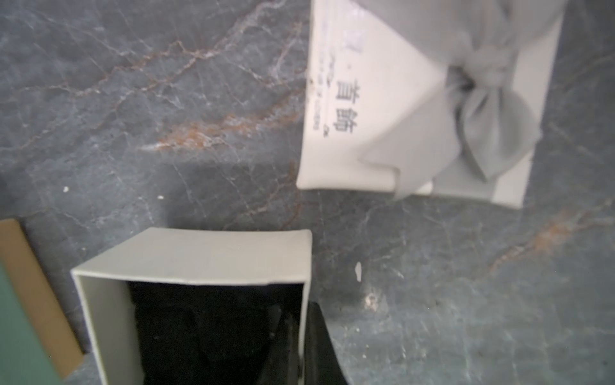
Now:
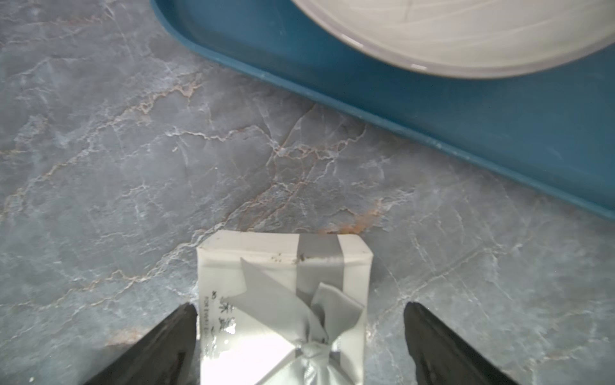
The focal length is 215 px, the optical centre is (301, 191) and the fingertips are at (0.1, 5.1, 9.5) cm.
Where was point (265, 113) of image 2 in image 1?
out of view
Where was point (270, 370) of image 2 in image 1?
[410, 107]
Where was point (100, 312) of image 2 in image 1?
[152, 101]
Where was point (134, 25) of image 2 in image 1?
out of view
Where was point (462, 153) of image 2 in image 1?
out of view
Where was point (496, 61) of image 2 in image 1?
out of view
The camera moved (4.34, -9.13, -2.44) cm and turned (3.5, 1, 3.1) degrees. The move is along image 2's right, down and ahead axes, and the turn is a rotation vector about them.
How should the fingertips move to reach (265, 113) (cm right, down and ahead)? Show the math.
Match in image 1: out of view, so can't triangulate
Depth: about 10.9 cm
Right of the camera: about -1.8 cm
Down from the camera: about -3.7 cm
From the fingertips = (right, down, depth) - fingertips = (-1.8, -3.7, 10.9) - (0.1, 5.1, 9.5) = (-1.9, -8.8, 1.4) cm
Between the fingers? no
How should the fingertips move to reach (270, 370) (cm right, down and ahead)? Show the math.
Match in image 1: (410, 107)
Lens distortion: small
With the camera's turn undone = (410, 107) rotated by (-3.5, -1, -3.1) degrees = (399, 117)
Shift in y = 117 - 370 = -253 px
Pixels from centre = 117 - 191 = -74 px
Depth = (focal length * move down - pixels from centre * move ahead) / shift = (215 * (-9.13) - (-74) * (-2.44)) / (-253) = (-1962.95 - 180.56) / (-253) = -2143.51 / (-253) = 8.5 cm
Right of the camera: about -1.2 cm
Down from the camera: about 6.5 cm
From the fingertips = (right, down, depth) - fingertips = (-1.2, 6.5, 8.5) - (0.1, 5.1, 9.5) = (-1.3, 1.4, -1.0) cm
Between the fingers? yes
